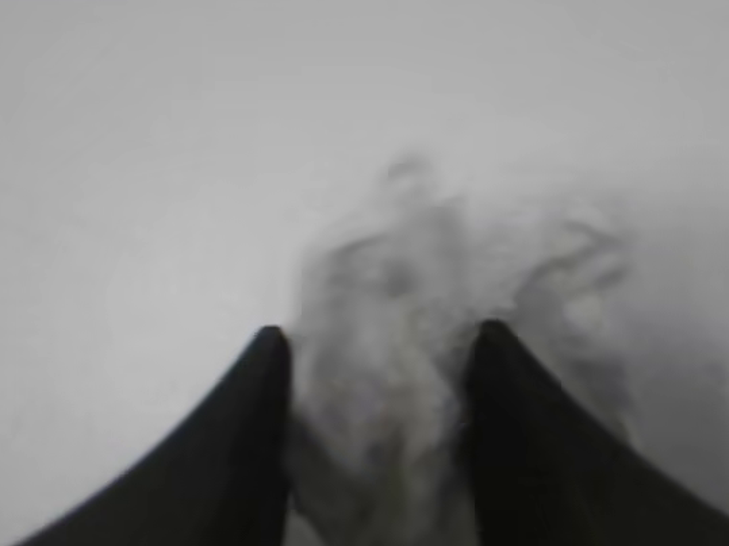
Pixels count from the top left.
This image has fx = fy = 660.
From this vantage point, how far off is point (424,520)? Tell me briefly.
Close to 4.2 inches.
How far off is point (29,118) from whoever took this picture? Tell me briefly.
Looks like 4.8 inches.
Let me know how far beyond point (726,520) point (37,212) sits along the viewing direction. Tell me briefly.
Approximately 2.1 inches.
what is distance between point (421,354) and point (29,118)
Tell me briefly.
Straight line: 3.2 inches.
